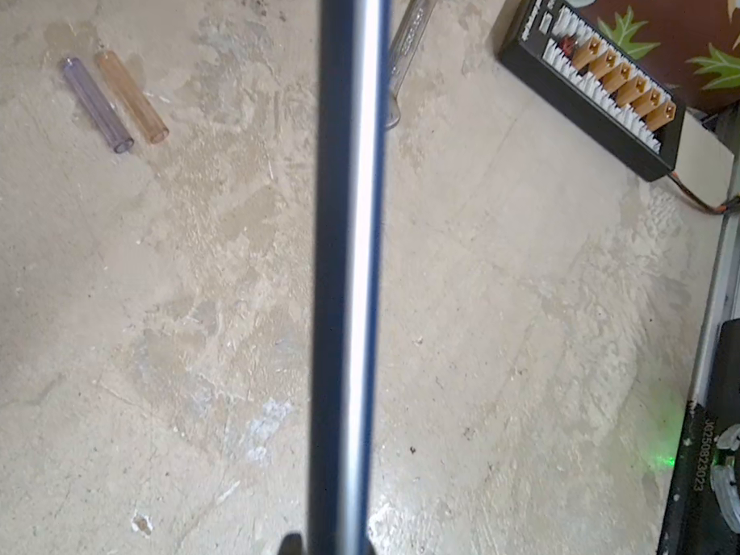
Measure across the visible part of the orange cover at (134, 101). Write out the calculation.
Real size ≈ 5.3 cm
Edge pixels: (101, 51), (161, 141)
Size in pixels = sqrt((161 - 101)^2 + (141 - 51)^2) = 108 px
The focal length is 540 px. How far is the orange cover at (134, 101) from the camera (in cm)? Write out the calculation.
Depth = focal length * real size / size in pixels = 540 * 5.3 / 108 = 26.5 cm
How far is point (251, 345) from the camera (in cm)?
25.7
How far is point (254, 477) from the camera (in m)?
0.241
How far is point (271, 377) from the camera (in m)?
0.256
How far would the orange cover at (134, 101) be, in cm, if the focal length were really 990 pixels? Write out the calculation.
Depth = focal length * real size / size in pixels = 990 * 5.3 / 108 = 48.6 cm
